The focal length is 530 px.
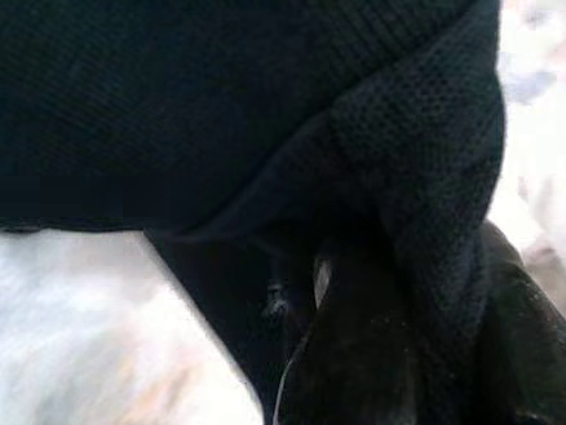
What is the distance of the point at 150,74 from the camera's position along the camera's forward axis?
0.220 feet

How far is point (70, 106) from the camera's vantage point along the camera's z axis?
0.070 m

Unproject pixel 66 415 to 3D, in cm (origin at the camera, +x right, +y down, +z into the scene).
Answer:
(-30.1, 28.4, 74.9)

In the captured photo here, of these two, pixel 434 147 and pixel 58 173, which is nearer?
pixel 434 147

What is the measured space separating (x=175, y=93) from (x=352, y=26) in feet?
0.079

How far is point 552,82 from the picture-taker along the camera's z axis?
1.033m

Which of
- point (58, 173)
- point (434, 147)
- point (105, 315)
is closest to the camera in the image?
point (434, 147)

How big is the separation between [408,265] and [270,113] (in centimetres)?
2.5

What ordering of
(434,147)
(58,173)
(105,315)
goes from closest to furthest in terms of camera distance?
1. (434,147)
2. (58,173)
3. (105,315)

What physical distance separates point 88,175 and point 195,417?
833 millimetres

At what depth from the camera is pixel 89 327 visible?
768 mm

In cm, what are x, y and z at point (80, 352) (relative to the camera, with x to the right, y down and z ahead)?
(-28.3, 19.7, 75.5)

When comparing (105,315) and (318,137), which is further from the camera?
(105,315)

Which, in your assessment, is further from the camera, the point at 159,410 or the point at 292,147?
the point at 159,410

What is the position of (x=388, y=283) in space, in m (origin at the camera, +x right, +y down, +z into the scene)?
(0.012, 0.008, 0.060)

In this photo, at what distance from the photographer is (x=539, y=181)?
102.0cm

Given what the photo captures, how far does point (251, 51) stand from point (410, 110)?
0.020 m

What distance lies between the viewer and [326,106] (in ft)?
0.202

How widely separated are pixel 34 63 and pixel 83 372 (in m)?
0.772

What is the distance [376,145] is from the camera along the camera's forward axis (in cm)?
5.9

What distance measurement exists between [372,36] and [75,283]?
0.794 meters

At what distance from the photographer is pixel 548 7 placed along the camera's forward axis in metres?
1.029

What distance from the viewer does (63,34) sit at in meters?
0.067
